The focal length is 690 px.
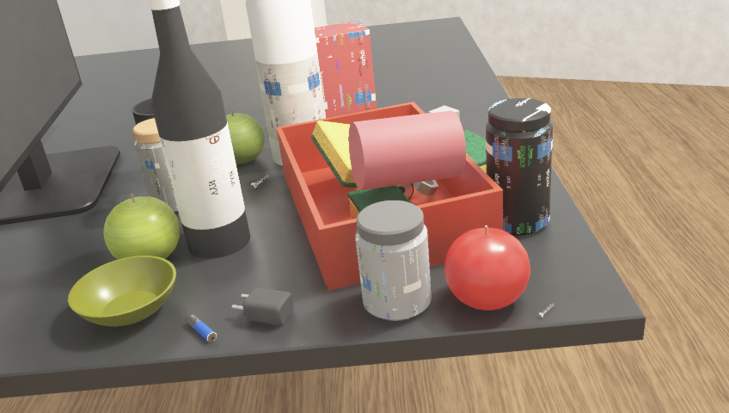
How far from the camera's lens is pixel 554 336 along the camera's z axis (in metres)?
0.655

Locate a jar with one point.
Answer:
(393, 260)

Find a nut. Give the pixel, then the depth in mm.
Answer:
(426, 188), 861 mm

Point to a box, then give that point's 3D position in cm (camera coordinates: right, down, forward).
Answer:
[346, 68], at (-2.8, -21.1, 105.6)

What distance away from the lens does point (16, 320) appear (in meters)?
0.739

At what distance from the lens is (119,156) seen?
1.109 meters

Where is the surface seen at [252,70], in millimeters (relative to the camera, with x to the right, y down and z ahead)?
(-238, -289, 1463)

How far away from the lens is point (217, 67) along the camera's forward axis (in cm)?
150.5

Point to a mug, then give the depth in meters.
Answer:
[407, 150], 0.740 meters

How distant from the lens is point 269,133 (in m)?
1.016

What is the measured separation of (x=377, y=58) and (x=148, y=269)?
32.47 inches

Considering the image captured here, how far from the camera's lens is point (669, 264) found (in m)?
2.051

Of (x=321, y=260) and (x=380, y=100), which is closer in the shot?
(x=321, y=260)

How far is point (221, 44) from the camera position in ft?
5.504

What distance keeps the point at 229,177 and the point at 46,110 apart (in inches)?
17.12

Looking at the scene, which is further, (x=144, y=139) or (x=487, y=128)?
(x=144, y=139)

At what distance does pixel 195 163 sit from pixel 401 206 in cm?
24.2

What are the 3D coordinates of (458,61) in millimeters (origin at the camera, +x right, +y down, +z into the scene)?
(188, -289, 1378)

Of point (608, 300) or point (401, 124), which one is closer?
point (608, 300)

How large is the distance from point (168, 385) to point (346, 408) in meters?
0.484

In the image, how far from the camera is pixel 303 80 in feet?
3.142
